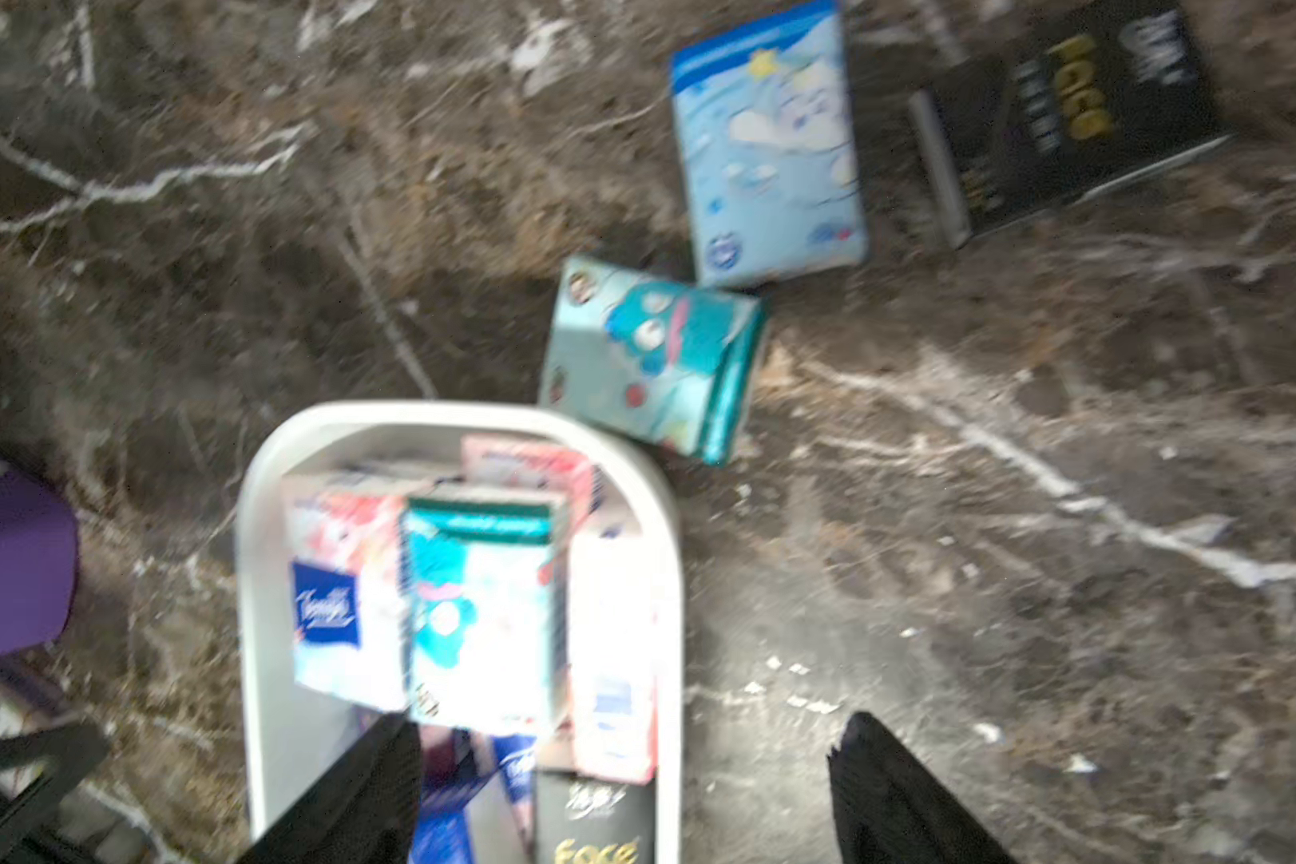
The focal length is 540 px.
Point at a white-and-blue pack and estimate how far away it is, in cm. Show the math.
Pixel: (762, 92)
Edges: (682, 154), (852, 134)
Apparent size = √((852 − 682)² + (154 − 134)²) = 171 px
True size ≈ 5.2 cm
Distance from the camera = focal length × true size / apparent size = 540 × 5.2 / 171 = 16.4 cm
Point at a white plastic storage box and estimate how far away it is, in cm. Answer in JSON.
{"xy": [299, 724], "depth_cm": 21.0}
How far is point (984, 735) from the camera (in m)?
0.192
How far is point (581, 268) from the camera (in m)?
0.190
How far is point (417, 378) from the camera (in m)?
0.246
